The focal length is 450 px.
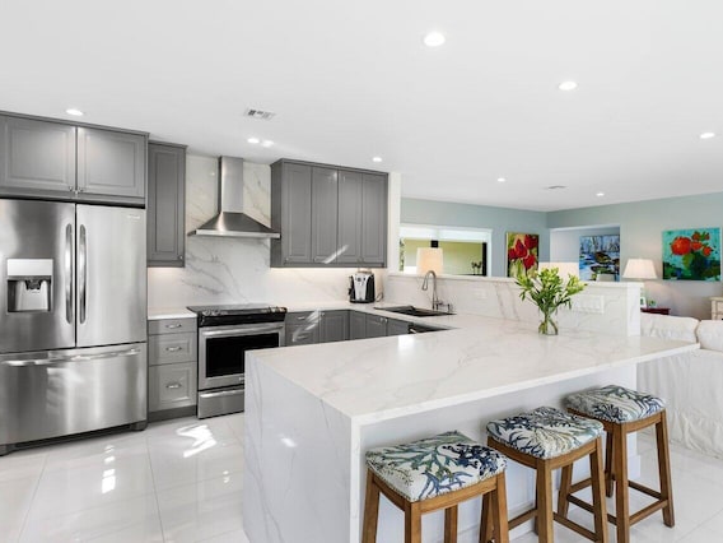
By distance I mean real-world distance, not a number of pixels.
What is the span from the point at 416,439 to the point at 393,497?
44cm

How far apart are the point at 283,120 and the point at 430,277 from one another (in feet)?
6.59

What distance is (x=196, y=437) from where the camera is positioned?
11.5 feet

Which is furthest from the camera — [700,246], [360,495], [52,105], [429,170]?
[700,246]

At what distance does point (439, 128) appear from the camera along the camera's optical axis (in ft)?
11.6

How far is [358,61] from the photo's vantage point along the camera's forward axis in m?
2.40

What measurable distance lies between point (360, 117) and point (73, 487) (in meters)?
3.03

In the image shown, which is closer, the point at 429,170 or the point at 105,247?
the point at 105,247

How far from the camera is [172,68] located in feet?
8.30

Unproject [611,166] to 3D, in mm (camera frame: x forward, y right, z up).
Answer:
(4778, 2723, 1142)

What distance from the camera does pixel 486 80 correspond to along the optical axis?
8.58 ft

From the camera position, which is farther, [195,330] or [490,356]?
[195,330]

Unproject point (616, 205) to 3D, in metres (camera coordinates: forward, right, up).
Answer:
(7.55, 4.39, 1.13)

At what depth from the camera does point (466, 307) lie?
12.8 feet

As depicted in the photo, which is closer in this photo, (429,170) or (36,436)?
(36,436)

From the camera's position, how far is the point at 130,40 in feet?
7.28

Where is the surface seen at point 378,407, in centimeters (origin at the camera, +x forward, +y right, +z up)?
(137, 5, -42)

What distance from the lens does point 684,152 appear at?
4.11m

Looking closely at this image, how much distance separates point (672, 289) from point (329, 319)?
18.5ft

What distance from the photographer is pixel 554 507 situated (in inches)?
94.0

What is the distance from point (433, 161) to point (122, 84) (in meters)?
2.92

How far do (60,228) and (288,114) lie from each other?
186 centimetres

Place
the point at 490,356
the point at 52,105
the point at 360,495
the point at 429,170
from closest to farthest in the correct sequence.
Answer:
the point at 360,495, the point at 490,356, the point at 52,105, the point at 429,170
